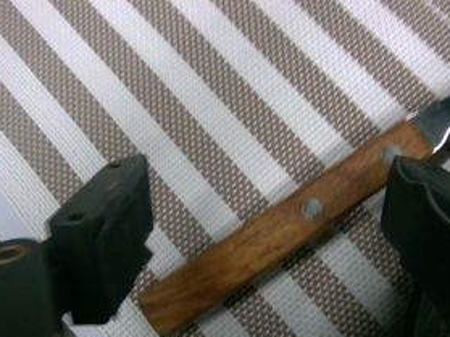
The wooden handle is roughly 1.4 cm across.
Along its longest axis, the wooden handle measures 10.2 cm.
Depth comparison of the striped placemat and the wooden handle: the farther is the striped placemat.
